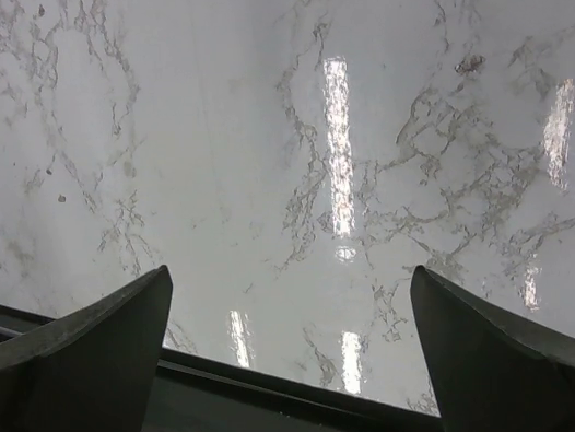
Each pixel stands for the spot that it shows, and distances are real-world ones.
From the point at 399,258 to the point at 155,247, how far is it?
196mm

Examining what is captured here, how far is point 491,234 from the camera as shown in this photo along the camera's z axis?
0.750ft

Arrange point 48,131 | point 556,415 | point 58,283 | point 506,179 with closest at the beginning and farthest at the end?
point 556,415 < point 506,179 < point 48,131 < point 58,283

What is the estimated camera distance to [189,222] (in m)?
0.321

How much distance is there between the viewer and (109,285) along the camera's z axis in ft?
1.285

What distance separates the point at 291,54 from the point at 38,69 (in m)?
0.215

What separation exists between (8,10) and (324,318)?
32.7 centimetres

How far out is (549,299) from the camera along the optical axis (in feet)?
0.746

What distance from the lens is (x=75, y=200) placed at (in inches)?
14.48

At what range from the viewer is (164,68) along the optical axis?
0.921 feet

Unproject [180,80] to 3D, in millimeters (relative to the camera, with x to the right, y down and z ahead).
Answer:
(-69, -88, 279)

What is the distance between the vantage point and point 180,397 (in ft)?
1.324

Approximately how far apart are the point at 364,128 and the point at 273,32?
0.244ft

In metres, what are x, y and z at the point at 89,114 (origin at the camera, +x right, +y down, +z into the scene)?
(-0.150, -0.077, 0.325)

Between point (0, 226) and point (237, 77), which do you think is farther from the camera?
point (0, 226)

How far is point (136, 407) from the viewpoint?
11.7 centimetres

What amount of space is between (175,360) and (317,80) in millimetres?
284

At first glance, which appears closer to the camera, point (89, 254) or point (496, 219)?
point (496, 219)

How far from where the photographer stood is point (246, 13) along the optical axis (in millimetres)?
243

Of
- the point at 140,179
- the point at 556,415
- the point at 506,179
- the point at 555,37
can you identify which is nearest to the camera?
the point at 556,415

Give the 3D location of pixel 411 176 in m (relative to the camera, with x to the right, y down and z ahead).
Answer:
(0.069, -0.022, 0.236)

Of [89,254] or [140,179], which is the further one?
[89,254]

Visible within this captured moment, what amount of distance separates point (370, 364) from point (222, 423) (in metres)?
0.173
